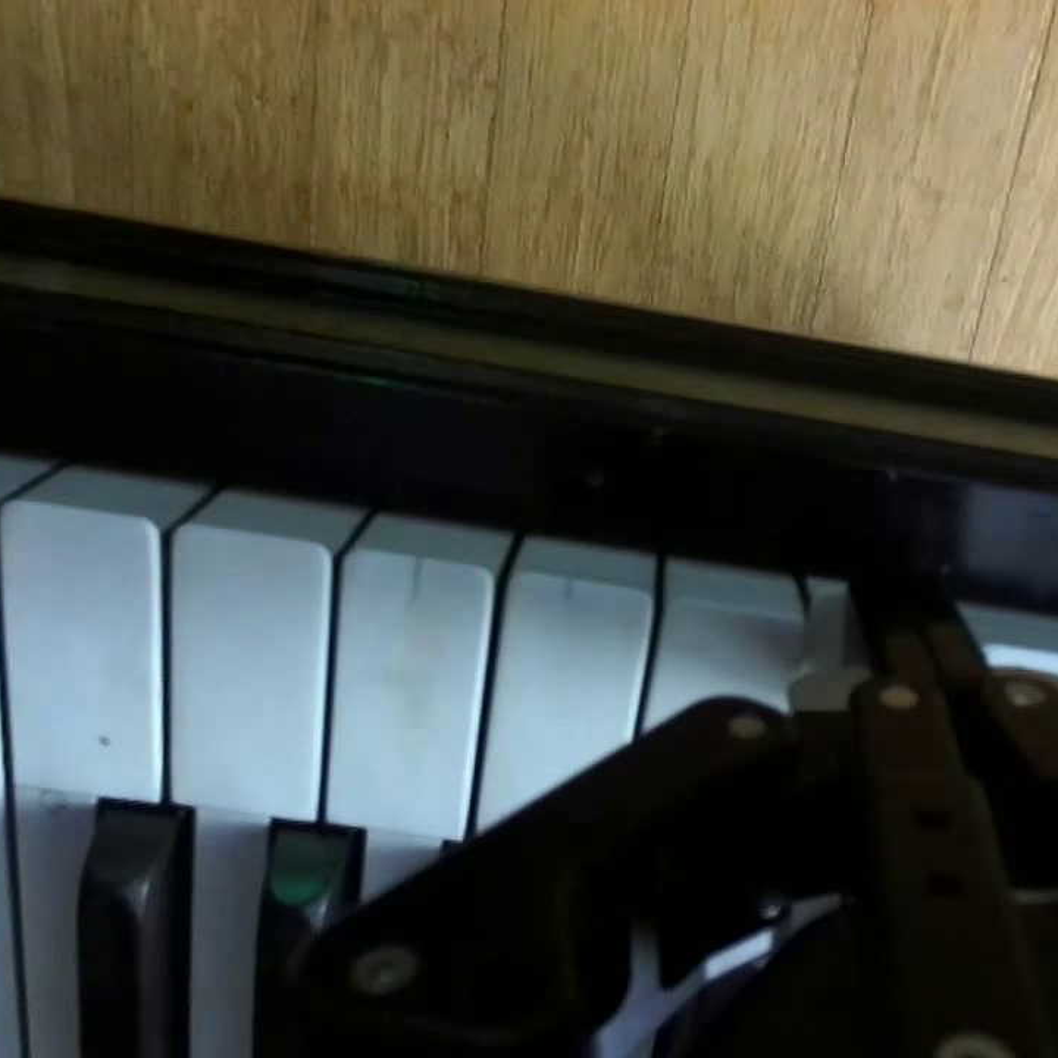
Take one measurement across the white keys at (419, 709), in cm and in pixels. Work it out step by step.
Physical size ≈ 2.2 cm
Edge pixels: (334, 697), (479, 719)
Size in the image = √((479 - 334)² + (719 - 697)²) = 147 px
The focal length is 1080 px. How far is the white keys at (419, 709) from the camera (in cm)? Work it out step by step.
Distance = focal length × physical size / size in the image = 1080 × 2.2 / 147 = 16.2 cm
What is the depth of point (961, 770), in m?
0.106
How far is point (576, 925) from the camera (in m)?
0.094
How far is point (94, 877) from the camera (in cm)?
16.2
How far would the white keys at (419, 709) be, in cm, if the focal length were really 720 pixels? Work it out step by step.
Distance = focal length × physical size / size in the image = 720 × 2.2 / 147 = 10.8 cm
